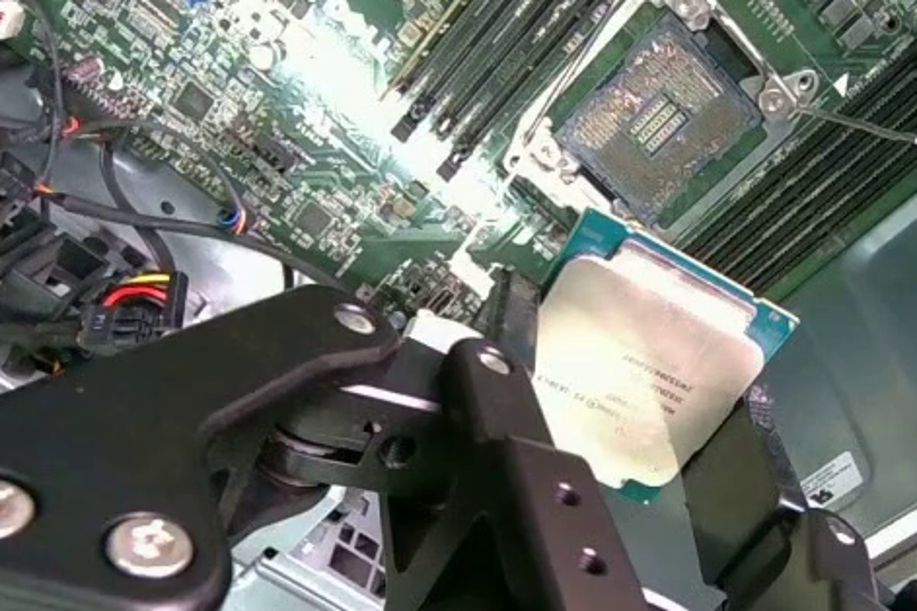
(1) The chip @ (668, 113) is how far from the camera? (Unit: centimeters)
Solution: I'd estimate 28.1 centimeters.
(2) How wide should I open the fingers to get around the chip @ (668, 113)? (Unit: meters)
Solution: 0.059 meters or so.
